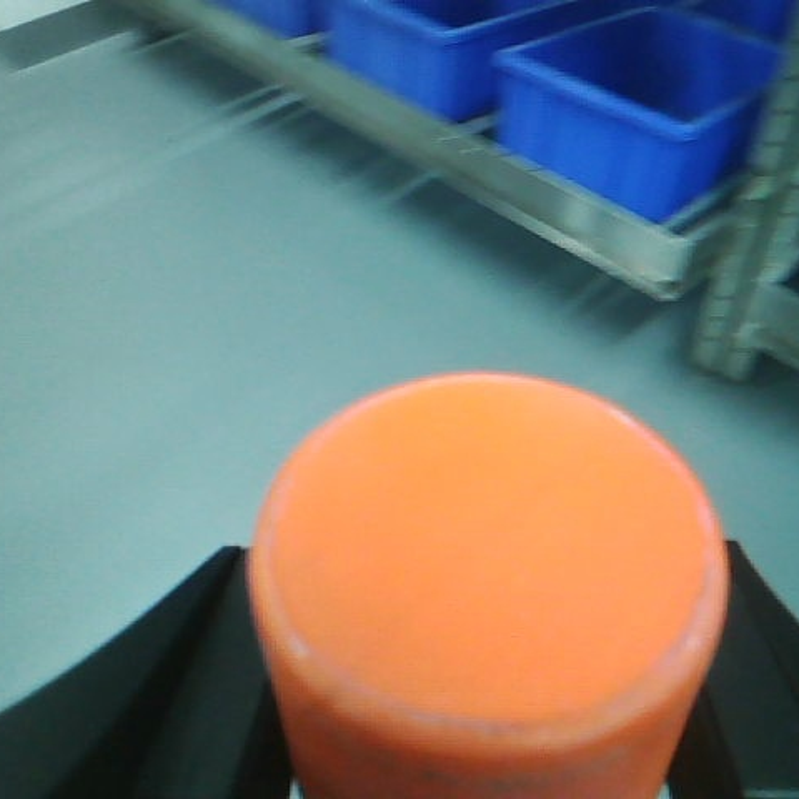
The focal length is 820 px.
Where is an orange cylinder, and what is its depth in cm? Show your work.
Location: (488, 551)
Edges: (248, 585), (728, 585)
Apparent size = 728 - 248 = 480 px
Actual size ≈ 4.9 cm
Distance = focal length × actual size / apparent size = 820 × 4.9 / 480 = 8.4 cm
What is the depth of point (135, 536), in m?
1.261
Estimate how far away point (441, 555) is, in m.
0.089
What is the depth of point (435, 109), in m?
1.439
